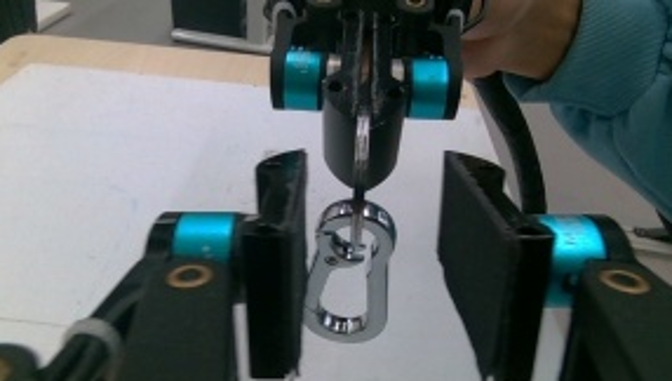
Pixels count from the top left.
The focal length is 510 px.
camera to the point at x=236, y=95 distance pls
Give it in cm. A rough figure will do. Roughly 54 centimeters
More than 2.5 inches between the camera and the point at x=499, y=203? Yes
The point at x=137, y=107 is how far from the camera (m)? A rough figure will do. Roughly 0.50 meters
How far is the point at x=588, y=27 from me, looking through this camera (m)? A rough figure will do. Roughly 0.25 meters
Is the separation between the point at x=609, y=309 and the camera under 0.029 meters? No
